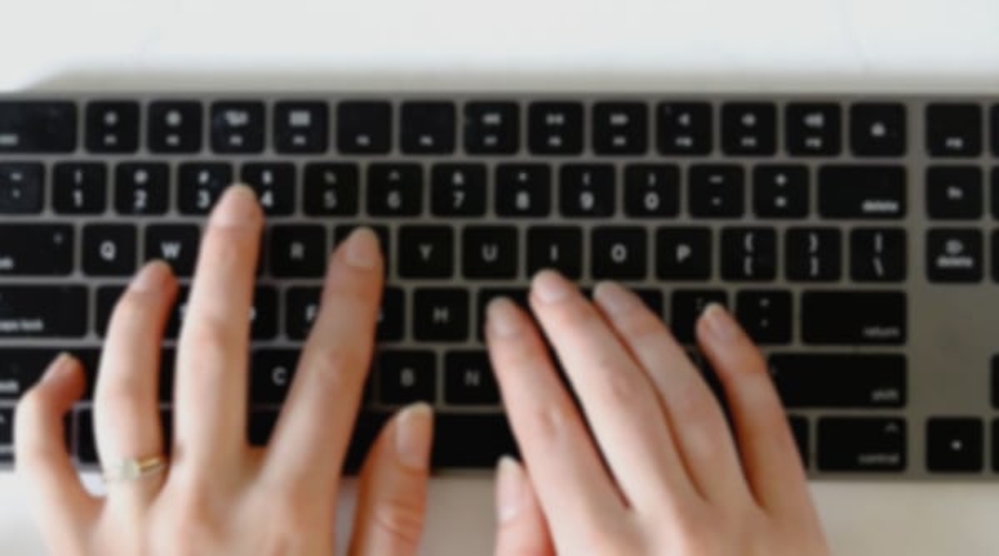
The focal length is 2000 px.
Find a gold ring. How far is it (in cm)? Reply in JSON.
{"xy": [134, 468], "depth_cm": 57.5}
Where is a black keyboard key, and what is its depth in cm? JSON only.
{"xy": [839, 380], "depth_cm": 58.8}
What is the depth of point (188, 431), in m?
0.57
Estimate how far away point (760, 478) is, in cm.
57.9
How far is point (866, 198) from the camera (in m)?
0.59
